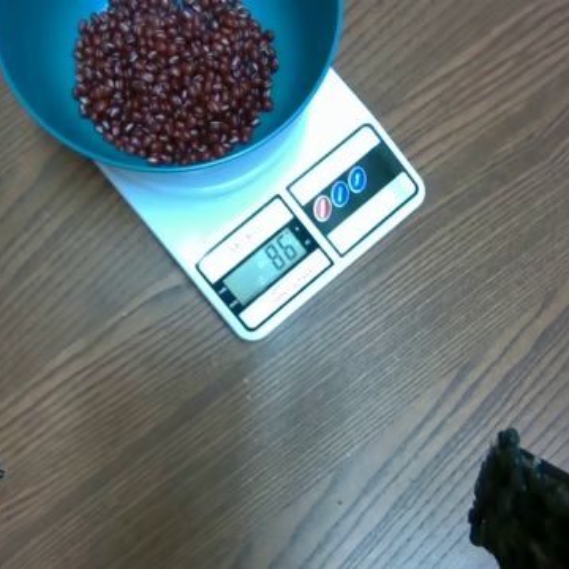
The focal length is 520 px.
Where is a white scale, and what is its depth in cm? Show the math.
Location: (267, 220)
Edges: (174, 256), (361, 103)
Size in the image = sqrt((361 - 174)^2 + (256 - 103)^2) = 242 px
True size ≈ 15.1 cm
Depth = focal length * true size / size in the image = 520 * 15.1 / 242 = 32.4 cm
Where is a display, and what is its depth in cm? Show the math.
Location: (275, 258)
Edges: (233, 293), (297, 239)
Size in the image = sqrt((297 - 233)^2 + (293 - 239)^2) = 84 px
True size ≈ 5.1 cm
Depth = focal length * true size / size in the image = 520 * 5.1 / 84 = 31.6 cm
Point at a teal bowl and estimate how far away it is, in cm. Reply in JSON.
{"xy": [32, 24], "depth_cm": 26.1}
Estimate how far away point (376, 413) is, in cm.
32.8
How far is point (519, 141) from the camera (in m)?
0.345
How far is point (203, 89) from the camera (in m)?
0.287
